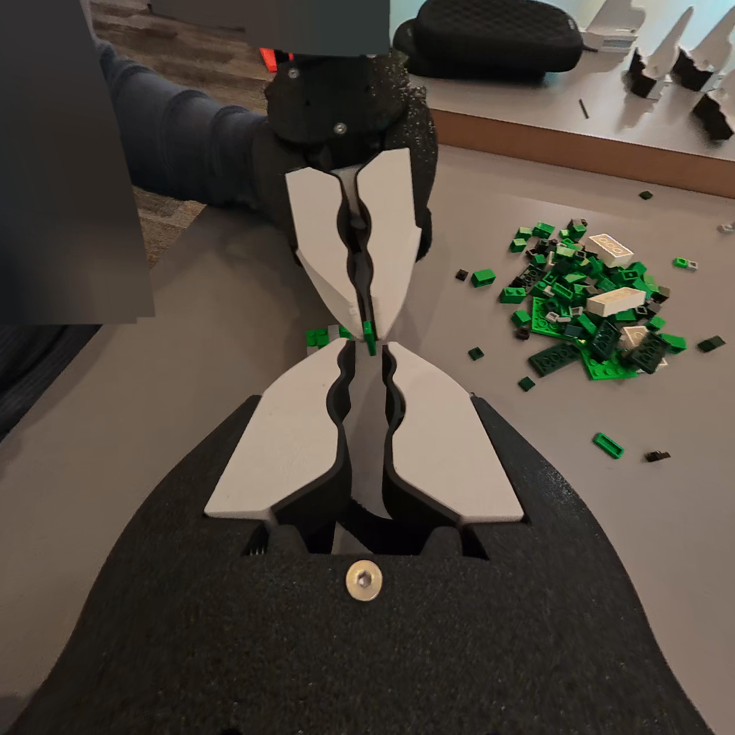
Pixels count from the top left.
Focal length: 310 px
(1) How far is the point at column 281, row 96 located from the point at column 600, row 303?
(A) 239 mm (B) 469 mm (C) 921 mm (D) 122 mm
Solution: (A) 239 mm
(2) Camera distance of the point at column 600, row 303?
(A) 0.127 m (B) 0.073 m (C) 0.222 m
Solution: (C) 0.222 m
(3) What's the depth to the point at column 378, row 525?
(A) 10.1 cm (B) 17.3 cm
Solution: (B) 17.3 cm
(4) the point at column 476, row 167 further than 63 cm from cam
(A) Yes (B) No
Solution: (B) No
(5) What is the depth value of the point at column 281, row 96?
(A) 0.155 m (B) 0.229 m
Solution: (A) 0.155 m
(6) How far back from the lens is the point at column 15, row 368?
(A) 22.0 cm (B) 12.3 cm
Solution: (A) 22.0 cm
